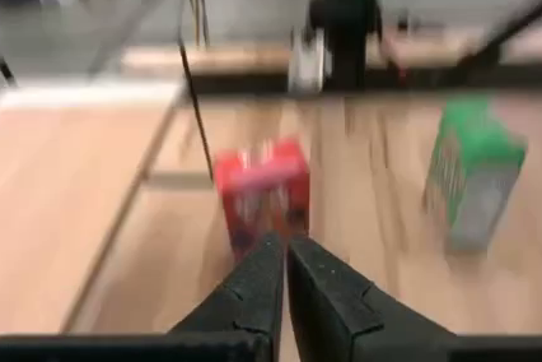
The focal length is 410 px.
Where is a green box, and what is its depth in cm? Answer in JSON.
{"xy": [479, 153], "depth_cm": 31.3}
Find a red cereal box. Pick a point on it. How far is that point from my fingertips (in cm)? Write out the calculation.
Where the fingertips would meet: pixel (284, 249), depth ≈ 11.0 cm
Red cereal box: pixel (261, 175), depth ≈ 31.9 cm
Forward = object depth - fingertip depth = 31.9 - 11.0 = 20.9 cm
Right of the fingertips ≈ 0.1 cm
Down from the fingertips ≈ -2.1 cm
Straight-line distance = √(forward² + right² + down²) = √(20.9² + 0.1² + (-2.1)²) = 21.0 cm
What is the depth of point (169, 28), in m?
2.97
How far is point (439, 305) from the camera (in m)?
0.35
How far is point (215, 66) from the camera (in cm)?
68.0
